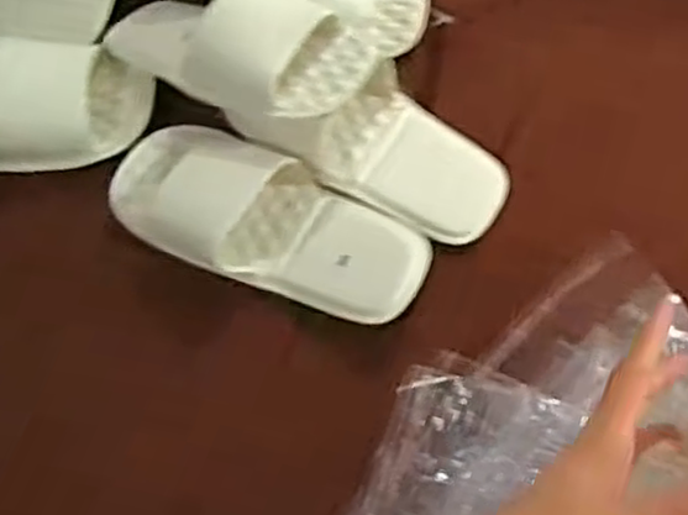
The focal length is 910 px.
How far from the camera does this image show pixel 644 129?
0.693 m

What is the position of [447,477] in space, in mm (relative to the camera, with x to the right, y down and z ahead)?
(67, 141, 587)

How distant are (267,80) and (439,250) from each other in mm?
170

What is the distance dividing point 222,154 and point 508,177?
8.33 inches

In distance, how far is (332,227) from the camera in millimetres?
654

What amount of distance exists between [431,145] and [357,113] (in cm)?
6.3

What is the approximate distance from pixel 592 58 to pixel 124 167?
372mm

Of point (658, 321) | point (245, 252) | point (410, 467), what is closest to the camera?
point (658, 321)

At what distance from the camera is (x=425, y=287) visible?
25.18 inches

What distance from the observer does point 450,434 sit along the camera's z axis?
599mm

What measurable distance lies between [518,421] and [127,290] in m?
0.311

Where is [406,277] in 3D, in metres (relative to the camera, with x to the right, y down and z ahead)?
(0.044, 0.013, 0.624)

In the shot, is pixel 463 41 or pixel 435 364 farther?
pixel 463 41

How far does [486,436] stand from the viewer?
594mm

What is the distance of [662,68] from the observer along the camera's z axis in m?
0.702

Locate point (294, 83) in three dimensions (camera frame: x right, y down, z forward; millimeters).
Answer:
(-35, -125, 644)

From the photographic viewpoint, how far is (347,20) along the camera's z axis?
68.7cm

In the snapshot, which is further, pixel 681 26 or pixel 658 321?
pixel 681 26

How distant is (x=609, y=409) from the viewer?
1.391 feet

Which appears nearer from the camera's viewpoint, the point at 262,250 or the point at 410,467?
the point at 410,467

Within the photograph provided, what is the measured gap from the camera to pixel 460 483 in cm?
58.5

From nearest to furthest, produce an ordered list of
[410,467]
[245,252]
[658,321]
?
[658,321] < [410,467] < [245,252]

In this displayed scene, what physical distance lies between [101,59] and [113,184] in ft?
0.328
